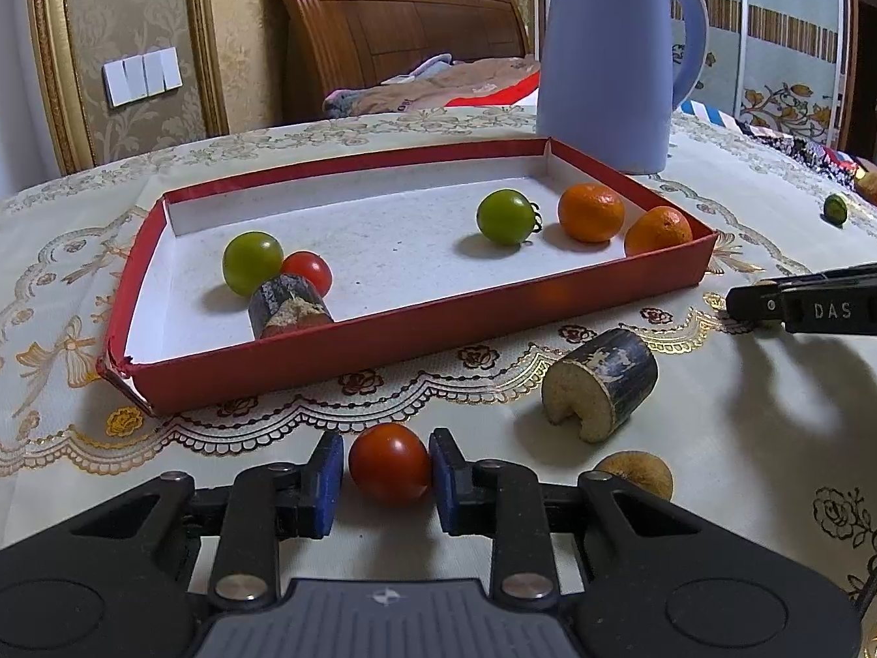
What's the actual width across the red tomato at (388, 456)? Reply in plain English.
I'd say 2.3 cm.

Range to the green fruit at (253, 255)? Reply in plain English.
Close to 24.4 cm.

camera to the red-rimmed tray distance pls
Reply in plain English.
I'd say 26.5 cm.

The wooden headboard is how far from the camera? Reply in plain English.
The depth is 123.5 cm.

